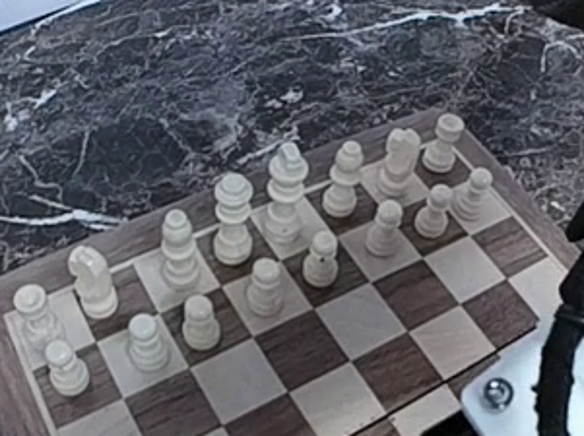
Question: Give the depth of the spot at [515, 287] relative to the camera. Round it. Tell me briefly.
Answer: From the viewpoint of this photo, the spot at [515, 287] is 0.31 m away.

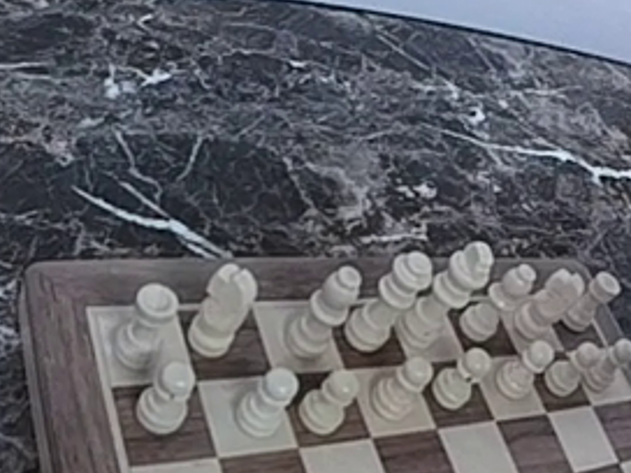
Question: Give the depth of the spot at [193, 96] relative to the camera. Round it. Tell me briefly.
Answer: From the viewpoint of this photo, the spot at [193, 96] is 0.42 m away.

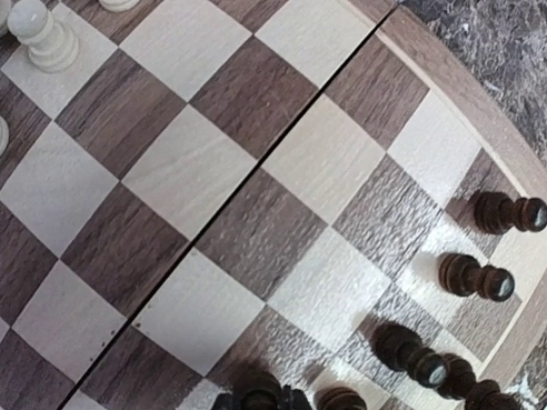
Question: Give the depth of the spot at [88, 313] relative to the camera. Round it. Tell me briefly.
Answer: From the viewpoint of this photo, the spot at [88, 313] is 0.10 m away.

